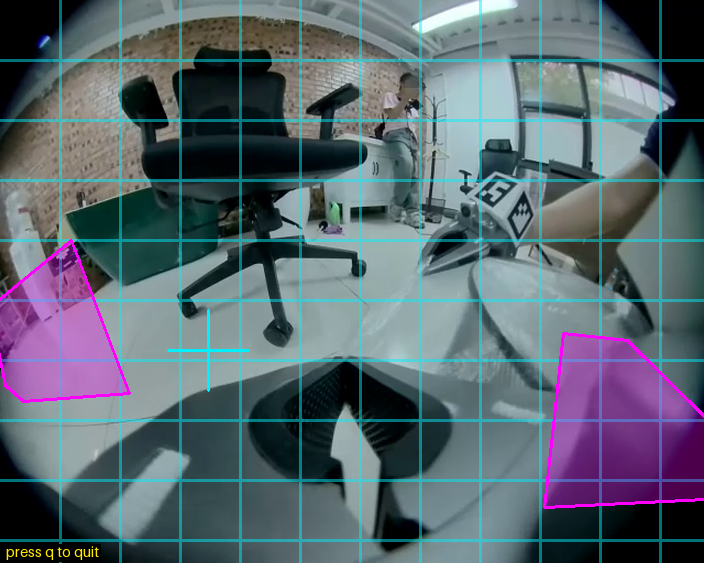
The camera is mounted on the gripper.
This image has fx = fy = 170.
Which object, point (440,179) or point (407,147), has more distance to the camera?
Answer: point (440,179)
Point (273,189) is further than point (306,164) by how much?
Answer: 6.2 centimeters
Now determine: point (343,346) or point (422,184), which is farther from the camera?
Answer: point (422,184)
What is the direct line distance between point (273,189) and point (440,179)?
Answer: 264.0 centimeters
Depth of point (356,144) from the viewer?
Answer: 35.4 centimeters
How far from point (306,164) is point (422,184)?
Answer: 258.5 centimeters
